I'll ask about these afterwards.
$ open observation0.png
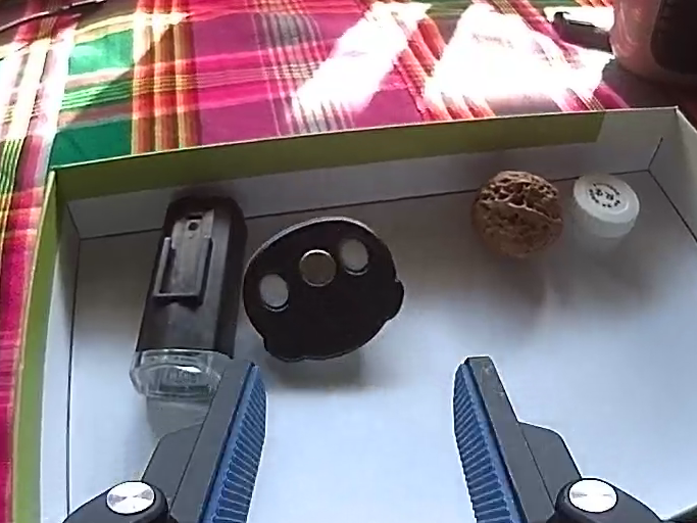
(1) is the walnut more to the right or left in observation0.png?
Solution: right
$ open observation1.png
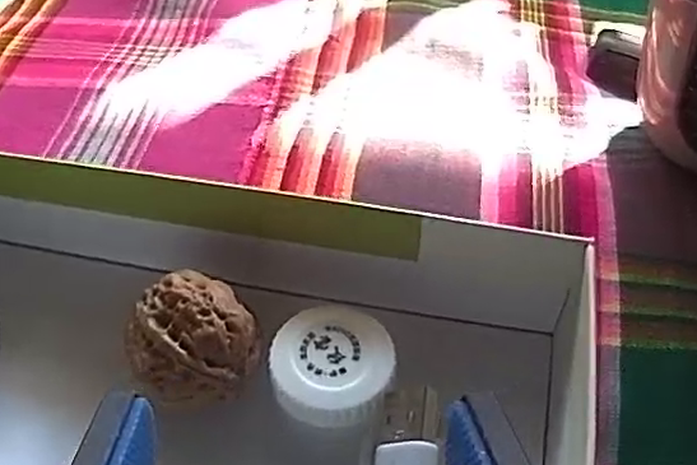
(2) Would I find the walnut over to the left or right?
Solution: left
